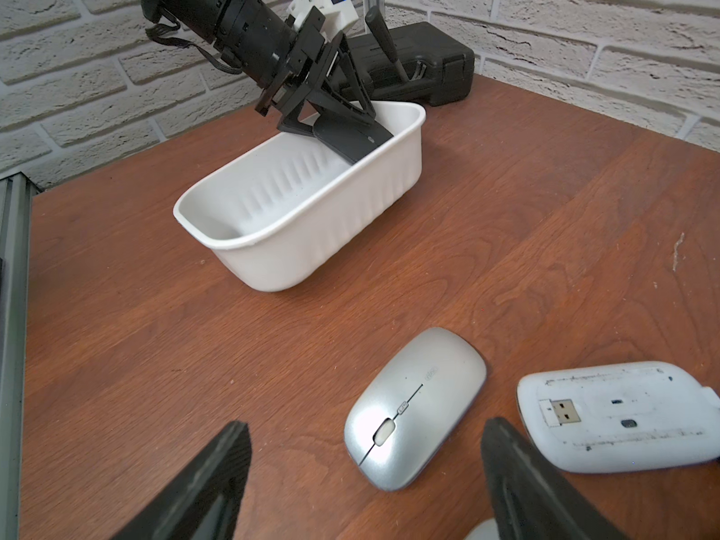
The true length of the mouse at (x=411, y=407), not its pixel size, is 10.6 centimeters.
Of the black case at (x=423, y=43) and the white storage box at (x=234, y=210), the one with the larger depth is the black case.
